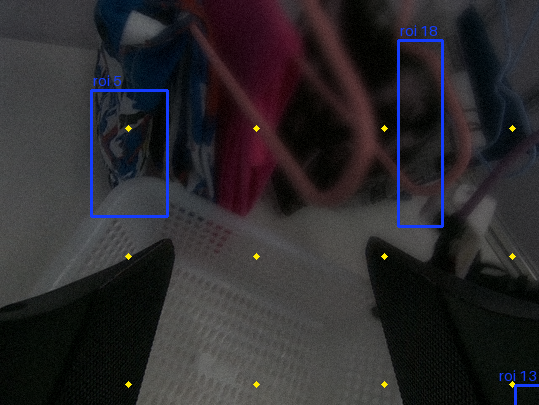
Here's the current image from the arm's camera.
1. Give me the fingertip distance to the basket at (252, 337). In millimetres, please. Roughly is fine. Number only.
305
